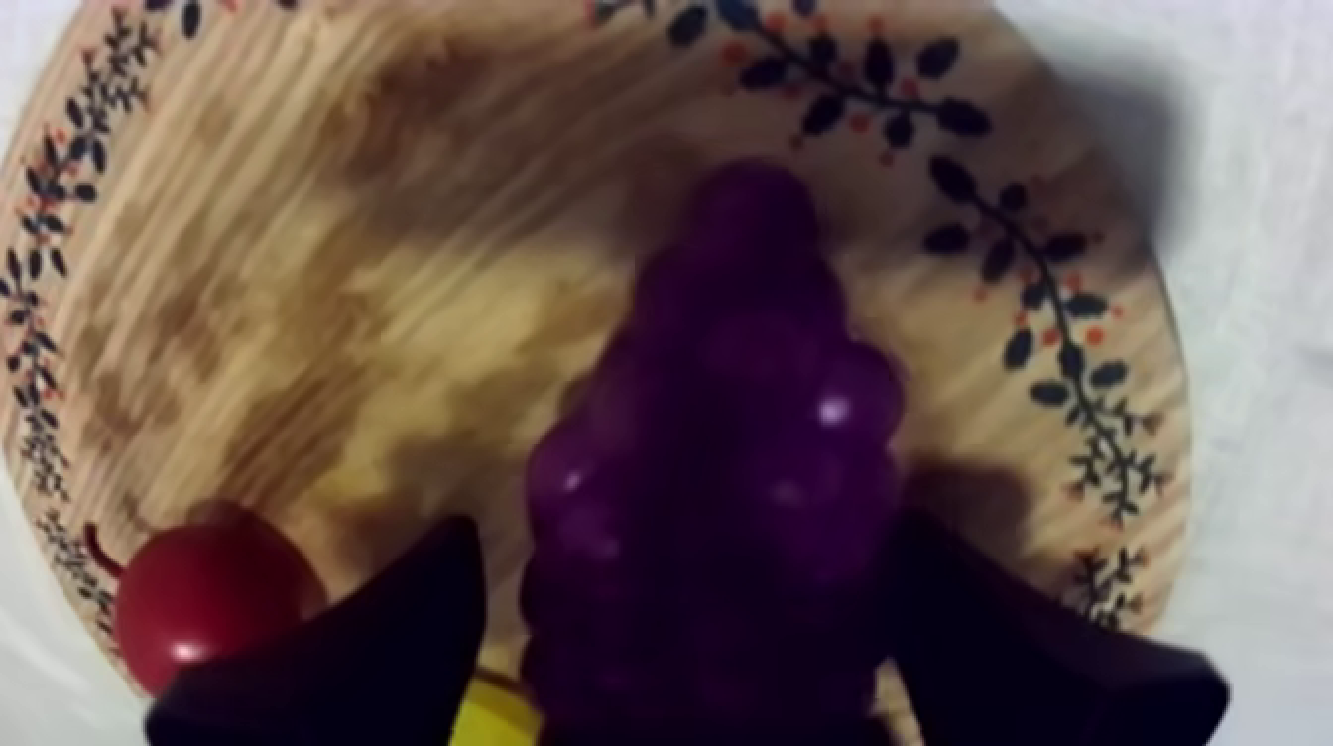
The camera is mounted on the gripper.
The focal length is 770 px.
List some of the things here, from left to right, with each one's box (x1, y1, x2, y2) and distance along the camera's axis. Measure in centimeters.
round wooden plate: [0, 0, 1188, 673]; 14.7 cm
red cherry: [113, 510, 325, 694]; 15.0 cm

